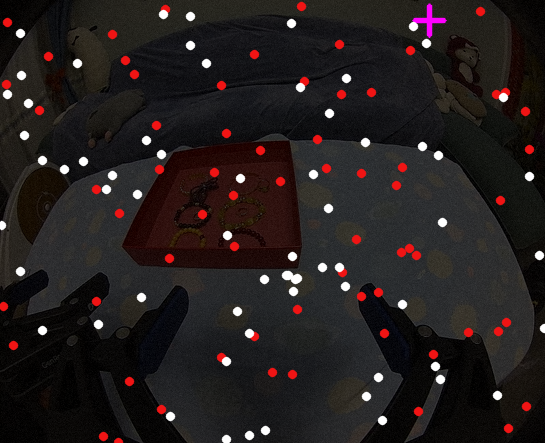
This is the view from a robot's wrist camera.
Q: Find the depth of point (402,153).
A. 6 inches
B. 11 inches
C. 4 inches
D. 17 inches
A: D
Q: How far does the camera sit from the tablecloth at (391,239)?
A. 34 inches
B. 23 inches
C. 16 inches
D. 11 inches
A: D
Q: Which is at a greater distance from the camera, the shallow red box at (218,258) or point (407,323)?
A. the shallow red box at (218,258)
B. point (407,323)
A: A
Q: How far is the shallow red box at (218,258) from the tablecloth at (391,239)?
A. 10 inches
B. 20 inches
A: A
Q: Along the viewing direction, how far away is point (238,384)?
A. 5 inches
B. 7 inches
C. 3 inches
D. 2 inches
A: B
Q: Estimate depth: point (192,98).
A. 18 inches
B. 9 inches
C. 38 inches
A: C
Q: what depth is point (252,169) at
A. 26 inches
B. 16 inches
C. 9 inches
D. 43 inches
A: B
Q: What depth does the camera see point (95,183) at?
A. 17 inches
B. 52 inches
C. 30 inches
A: A
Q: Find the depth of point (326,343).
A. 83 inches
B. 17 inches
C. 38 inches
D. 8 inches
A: D
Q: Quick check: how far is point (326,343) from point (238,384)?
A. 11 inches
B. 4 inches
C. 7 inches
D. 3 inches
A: B
